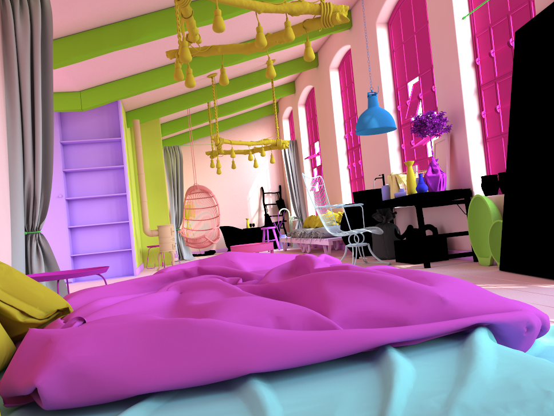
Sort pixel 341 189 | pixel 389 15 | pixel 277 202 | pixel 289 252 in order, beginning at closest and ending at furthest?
pixel 389 15 < pixel 341 189 < pixel 289 252 < pixel 277 202

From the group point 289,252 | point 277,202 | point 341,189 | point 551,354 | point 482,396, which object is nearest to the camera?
point 482,396

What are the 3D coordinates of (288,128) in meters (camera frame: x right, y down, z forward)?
(0.31, -2.24, 14.34)

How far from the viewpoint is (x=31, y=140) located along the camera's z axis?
158 inches

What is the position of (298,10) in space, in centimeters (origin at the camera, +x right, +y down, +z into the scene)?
(18, -167, 432)

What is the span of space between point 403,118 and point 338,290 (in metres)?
6.48

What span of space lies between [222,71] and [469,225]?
3033 millimetres

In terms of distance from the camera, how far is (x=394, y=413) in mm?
1068

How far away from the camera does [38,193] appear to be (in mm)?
3978

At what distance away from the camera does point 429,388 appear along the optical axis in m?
1.17

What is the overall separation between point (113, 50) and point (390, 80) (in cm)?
406

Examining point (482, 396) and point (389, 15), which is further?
point (389, 15)

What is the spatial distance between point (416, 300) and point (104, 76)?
702cm

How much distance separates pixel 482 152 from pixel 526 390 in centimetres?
501

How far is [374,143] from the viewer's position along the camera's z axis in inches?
322

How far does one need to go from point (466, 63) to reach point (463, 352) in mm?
5073

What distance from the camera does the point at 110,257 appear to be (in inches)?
341

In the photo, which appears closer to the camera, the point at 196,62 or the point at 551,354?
the point at 551,354

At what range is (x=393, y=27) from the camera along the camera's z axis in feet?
25.2

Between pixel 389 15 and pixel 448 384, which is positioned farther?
pixel 389 15

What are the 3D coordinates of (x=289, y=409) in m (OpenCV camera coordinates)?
(0.03, 0.44, 1.11)

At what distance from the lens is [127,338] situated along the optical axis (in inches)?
48.5

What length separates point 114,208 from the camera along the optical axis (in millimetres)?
8720
